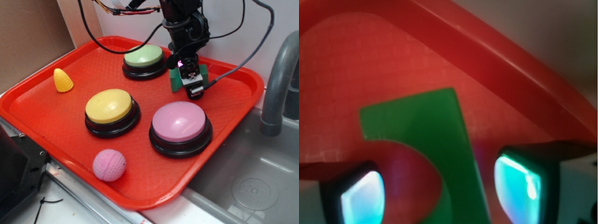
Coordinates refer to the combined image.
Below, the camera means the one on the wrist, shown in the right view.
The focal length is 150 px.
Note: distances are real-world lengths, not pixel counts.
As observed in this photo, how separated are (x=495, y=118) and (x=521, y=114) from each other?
0.054ft

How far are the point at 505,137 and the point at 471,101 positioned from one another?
0.029m

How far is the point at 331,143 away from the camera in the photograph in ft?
0.285

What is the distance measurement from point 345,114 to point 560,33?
146 millimetres

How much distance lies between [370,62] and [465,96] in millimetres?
61

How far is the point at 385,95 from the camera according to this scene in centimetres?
9.0

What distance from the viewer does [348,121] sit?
0.289 feet

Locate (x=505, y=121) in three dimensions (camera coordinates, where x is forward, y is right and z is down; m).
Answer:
(0.091, 0.038, 0.004)

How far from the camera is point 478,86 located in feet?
0.303

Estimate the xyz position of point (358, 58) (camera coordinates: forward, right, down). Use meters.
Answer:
(0.091, -0.050, -0.034)

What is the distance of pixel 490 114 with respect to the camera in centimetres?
9.1

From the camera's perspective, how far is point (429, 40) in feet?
0.296

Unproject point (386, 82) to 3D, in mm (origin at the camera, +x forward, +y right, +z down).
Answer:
(91, -32, -19)

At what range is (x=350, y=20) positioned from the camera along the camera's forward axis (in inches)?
3.65

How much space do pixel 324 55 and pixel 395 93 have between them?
53 mm

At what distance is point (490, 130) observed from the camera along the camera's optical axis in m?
0.090

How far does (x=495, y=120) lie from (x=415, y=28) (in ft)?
0.236

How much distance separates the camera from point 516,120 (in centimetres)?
9.2
